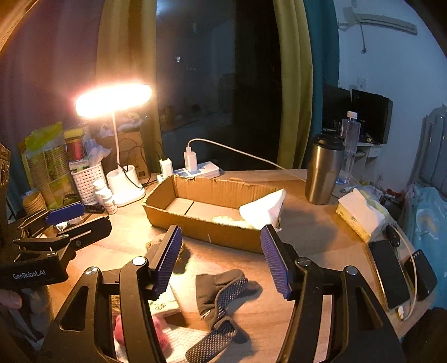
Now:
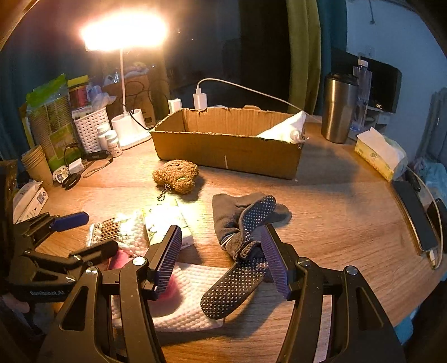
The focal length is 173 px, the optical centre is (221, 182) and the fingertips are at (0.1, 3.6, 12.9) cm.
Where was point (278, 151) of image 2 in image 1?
[254, 237]
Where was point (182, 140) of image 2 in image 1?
[170, 217]
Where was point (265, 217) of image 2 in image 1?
[238, 294]
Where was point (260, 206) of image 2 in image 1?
[234, 286]
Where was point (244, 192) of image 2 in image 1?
[224, 267]
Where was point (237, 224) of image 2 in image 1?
[214, 302]
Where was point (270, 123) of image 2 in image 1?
[253, 195]
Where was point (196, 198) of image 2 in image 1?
[183, 270]
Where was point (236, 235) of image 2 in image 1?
[212, 311]
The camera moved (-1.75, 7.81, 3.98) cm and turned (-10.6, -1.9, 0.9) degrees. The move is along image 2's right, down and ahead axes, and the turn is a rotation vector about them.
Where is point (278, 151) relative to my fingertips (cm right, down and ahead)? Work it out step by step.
Same point in image 1: (254, 237)
Lens distortion: too large to triangulate
Depth by eye ≈ 22.7 cm
Right of the camera ≈ 7.9 cm
Down from the camera ≈ -4.3 cm
From the fingertips = (right, down, depth) − fingertips = (7.9, -4.3, 22.7) − (0.1, 3.6, 12.9) = (7.8, -7.9, 9.8) cm
Would closing now pinch that exact spot? no
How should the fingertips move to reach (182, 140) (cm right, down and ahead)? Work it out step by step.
Same point in image 1: (170, 217)
Lens distortion: too large to triangulate
Depth by eye ≈ 27.1 cm
Right of the camera ≈ -6.3 cm
Down from the camera ≈ -6.9 cm
From the fingertips = (right, down, depth) − fingertips = (-6.3, -6.9, 27.1) − (0.1, 3.6, 12.9) = (-6.4, -10.5, 14.2) cm
Would closing now pinch that exact spot? no
